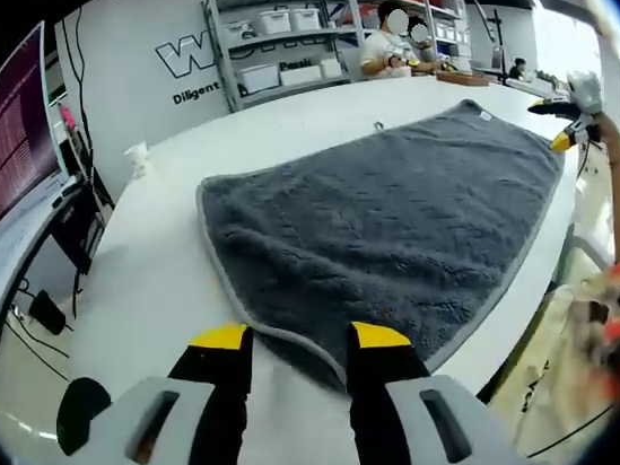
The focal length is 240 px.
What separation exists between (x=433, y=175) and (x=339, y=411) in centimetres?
27.9

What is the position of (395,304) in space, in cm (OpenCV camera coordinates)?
(5.9, 4.9, 15.2)

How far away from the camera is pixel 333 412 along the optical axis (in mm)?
108

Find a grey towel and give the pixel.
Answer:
[382,210]

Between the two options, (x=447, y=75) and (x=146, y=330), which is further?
(x=447, y=75)

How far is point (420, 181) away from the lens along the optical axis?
267 mm

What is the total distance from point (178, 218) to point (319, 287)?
0.792ft

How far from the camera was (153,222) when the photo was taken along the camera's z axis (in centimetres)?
31.3

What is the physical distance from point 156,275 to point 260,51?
2850 millimetres

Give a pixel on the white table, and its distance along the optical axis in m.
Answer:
(156,278), 0.219 m

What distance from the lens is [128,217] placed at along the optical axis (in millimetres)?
353

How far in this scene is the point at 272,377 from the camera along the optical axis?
0.432ft

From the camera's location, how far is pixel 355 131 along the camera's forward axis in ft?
1.47

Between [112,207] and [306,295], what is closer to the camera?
[306,295]

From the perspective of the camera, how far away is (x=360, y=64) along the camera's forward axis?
144.4cm

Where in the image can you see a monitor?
[9,132]

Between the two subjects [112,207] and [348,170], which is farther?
[112,207]

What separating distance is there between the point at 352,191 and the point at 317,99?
2.327ft

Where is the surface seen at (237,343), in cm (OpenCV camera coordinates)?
(-2.9, 4.7, 8.9)

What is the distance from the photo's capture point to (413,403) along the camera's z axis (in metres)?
0.05
